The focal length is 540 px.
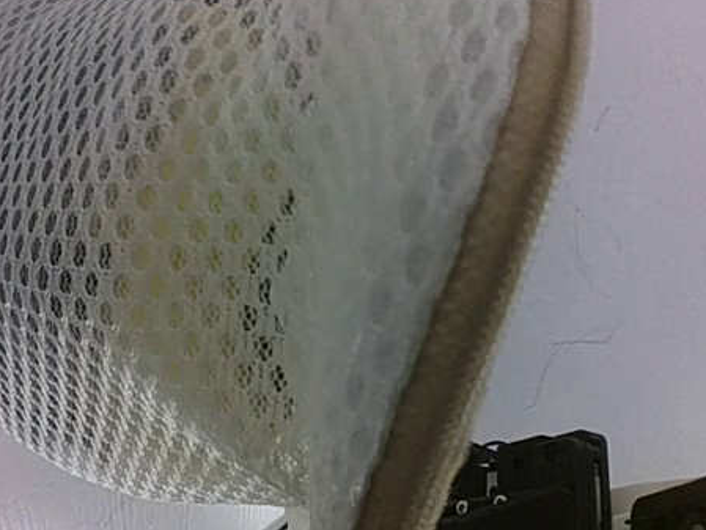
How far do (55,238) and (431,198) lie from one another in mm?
70

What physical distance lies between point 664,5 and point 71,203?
0.81m

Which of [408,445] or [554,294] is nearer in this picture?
[408,445]

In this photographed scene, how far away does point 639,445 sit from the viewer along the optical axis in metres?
0.72

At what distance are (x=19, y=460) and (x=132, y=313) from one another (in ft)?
0.53

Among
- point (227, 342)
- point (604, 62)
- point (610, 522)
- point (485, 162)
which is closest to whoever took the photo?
point (485, 162)

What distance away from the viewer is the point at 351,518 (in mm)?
64

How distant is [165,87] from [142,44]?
0.01m

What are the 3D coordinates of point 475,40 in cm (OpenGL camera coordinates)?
(1.5, 2.7, -6.0)

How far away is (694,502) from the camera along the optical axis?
0.12 m

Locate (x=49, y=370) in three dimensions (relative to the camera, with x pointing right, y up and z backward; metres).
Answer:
(-0.061, -0.022, -0.095)

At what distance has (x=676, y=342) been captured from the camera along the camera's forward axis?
2.228 feet

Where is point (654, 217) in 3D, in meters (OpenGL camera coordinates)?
(0.424, 0.064, -0.673)

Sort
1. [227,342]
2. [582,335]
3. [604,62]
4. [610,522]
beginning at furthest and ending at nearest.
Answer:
[582,335]
[604,62]
[610,522]
[227,342]

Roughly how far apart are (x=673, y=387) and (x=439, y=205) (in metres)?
0.80

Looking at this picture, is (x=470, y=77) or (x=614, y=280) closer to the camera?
(x=470, y=77)

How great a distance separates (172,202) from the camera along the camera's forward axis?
0.09 m

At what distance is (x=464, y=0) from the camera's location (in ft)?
0.20

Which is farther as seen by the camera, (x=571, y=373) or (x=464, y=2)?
(x=571, y=373)

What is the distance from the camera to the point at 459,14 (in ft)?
0.20

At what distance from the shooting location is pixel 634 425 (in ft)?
2.38

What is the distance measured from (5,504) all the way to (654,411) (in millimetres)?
808

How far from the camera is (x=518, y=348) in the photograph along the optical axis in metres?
0.80
